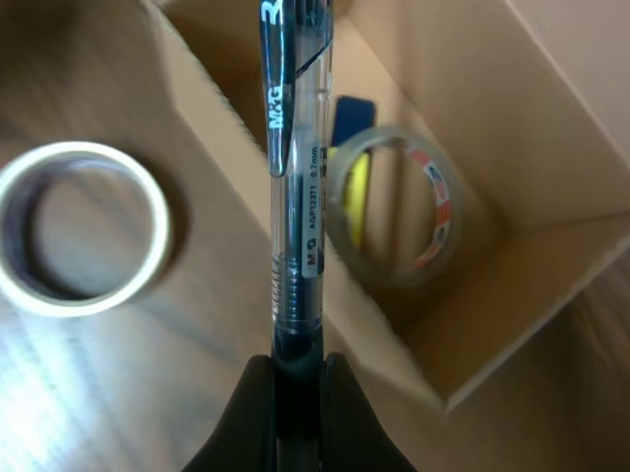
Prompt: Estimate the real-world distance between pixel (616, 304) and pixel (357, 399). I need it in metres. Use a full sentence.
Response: The segment joining pixel (616, 304) and pixel (357, 399) has a length of 0.301 metres.

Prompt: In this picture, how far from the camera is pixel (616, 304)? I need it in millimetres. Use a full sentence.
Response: The estimated depth of pixel (616, 304) from the camera is 299 millimetres.

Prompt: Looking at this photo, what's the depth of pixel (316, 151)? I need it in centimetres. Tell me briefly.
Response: Pixel (316, 151) has a depth from the camera of 7.9 centimetres.

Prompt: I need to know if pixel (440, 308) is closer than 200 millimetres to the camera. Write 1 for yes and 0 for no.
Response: 0

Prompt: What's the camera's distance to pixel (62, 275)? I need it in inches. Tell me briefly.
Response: Pixel (62, 275) is at a depth of 9.0 inches.

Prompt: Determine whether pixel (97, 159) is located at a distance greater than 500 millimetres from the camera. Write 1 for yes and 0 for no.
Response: 0

